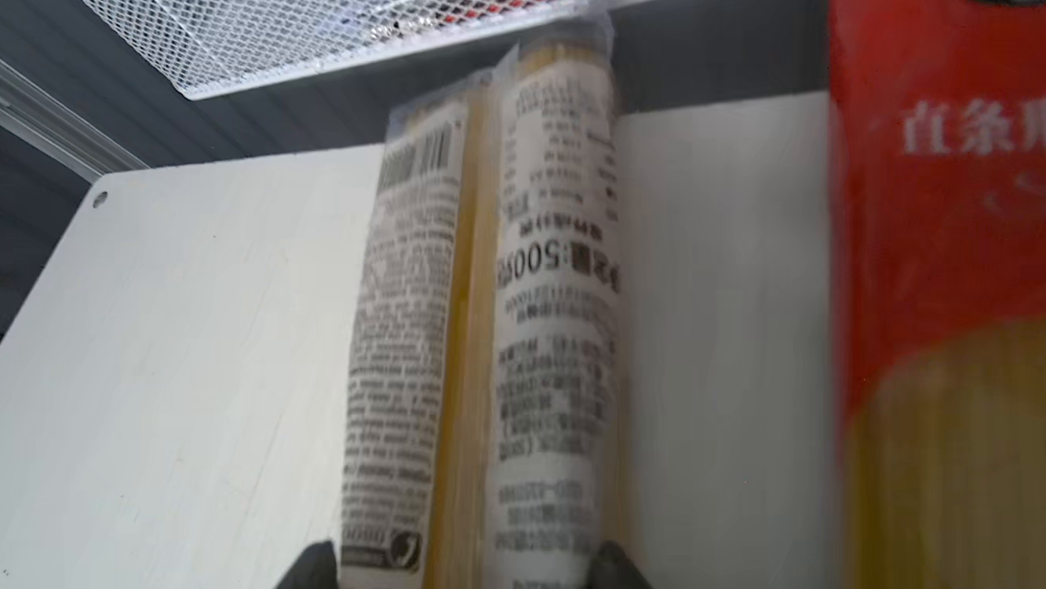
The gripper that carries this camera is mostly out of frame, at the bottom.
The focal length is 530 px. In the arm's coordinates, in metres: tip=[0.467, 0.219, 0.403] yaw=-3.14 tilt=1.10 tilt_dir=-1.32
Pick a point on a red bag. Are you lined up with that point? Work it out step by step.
Red bag: at (1042, 221)
Spot straight below the gripper: (479, 577)
Error right in the image ≈ 0.106 m
Error up in the image ≈ 0.046 m
Image right, in the arm's axes = (cos(yaw), sin(yaw)) = (cos(-3.14), sin(-3.14)) = (-1.000, -0.002)
Image up, in the arm's axes = (-sin(yaw), cos(yaw)) = (0.002, -1.000)
Move = error right * image right + error up * image up = 0.106 * (-1.000, -0.002) + 0.046 * (0.002, -1.000) = (-0.106, -0.046) m
New position = tip + move = (0.467, 0.219) + (-0.106, -0.046) = (0.361, 0.173) m
Length of the move = sqrt((-0.106)^2 + (-0.046)^2) = 0.116 m
Lined up (within 0.02 m)? 0.116 >= 0.02, so no
